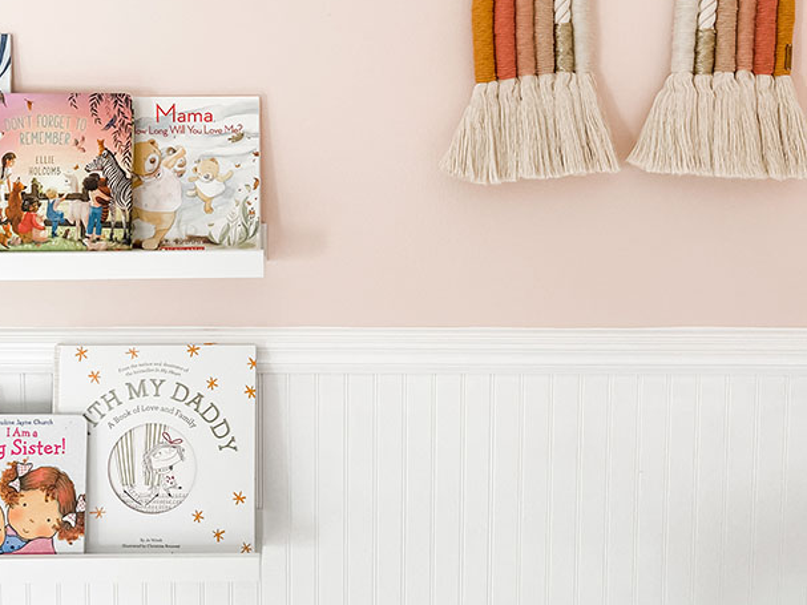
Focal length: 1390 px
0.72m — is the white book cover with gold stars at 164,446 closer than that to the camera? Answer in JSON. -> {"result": false}
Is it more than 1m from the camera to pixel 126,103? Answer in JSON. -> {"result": true}
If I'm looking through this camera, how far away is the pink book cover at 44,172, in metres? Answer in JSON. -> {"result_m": 1.73}
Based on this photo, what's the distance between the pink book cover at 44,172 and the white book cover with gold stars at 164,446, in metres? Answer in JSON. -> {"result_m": 0.38}
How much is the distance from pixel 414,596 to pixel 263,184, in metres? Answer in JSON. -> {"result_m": 0.57}
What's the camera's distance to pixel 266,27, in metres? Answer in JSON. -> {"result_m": 1.78}
